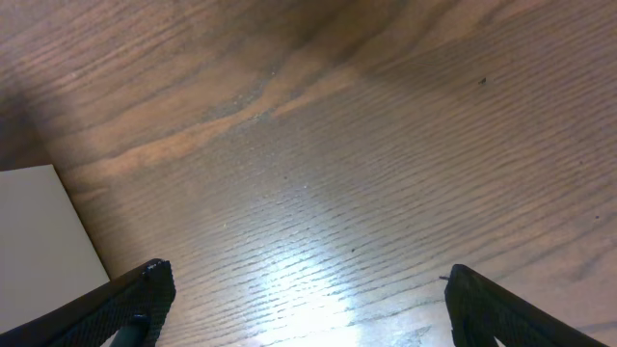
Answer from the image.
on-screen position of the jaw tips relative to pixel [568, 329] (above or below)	above
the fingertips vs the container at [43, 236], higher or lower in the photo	lower
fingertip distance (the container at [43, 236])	210 millimetres
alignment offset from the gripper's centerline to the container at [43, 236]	left by 177 millimetres, down by 55 millimetres
